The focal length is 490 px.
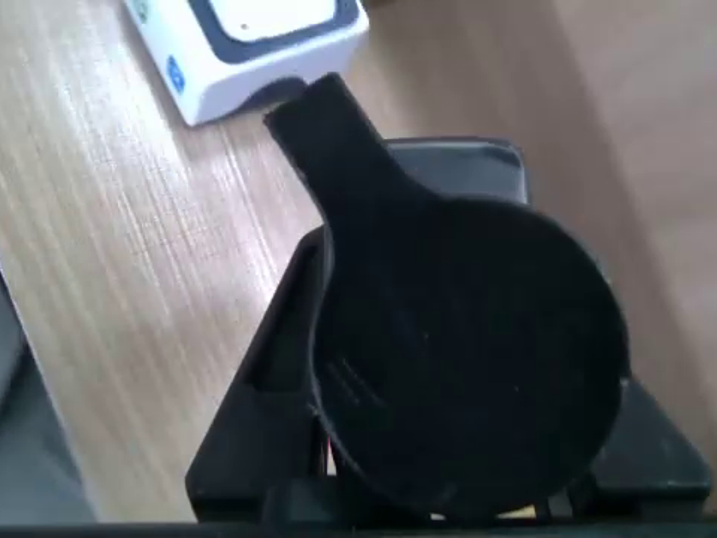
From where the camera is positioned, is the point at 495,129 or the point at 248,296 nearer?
the point at 248,296

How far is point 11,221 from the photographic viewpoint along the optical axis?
0.249 m

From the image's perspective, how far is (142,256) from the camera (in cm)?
27.2

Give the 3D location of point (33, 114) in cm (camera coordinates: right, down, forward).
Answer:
(-17.2, -8.2, 25.9)

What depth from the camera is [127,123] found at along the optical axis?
10.94 inches

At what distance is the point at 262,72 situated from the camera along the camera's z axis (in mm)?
273

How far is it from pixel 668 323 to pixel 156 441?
41.9 centimetres

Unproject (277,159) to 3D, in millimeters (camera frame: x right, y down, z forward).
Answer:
(-52, -70, 312)

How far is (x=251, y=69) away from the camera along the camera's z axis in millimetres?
264

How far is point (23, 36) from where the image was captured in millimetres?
262

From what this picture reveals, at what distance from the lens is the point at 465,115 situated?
0.383m

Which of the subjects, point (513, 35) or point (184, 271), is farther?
point (513, 35)

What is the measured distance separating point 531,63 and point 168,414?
400 millimetres

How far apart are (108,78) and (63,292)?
0.123 meters

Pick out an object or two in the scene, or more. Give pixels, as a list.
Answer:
- round black lid (466, 359)

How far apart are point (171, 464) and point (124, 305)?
0.089 m

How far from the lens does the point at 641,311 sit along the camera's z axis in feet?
1.440

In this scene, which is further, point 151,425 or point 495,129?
point 495,129
